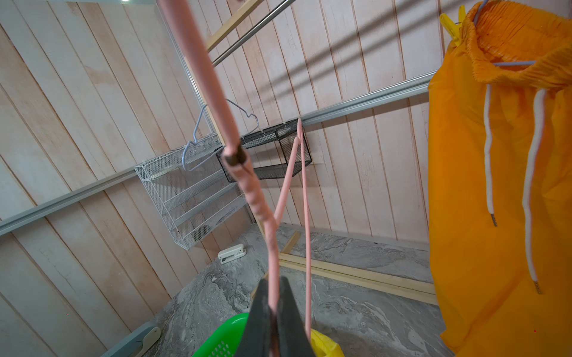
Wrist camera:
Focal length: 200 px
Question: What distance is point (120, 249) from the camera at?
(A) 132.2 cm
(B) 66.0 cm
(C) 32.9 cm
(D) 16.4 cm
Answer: (B) 66.0 cm

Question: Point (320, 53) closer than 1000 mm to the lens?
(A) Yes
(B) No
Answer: (A) Yes

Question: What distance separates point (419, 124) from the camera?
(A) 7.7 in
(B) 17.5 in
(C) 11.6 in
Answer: (B) 17.5 in

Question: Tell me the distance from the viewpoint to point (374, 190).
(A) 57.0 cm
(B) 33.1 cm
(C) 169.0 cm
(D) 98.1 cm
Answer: (A) 57.0 cm

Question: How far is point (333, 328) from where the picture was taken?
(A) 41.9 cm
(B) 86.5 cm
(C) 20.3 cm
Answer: (A) 41.9 cm

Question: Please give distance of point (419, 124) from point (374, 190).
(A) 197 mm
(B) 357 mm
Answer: (A) 197 mm

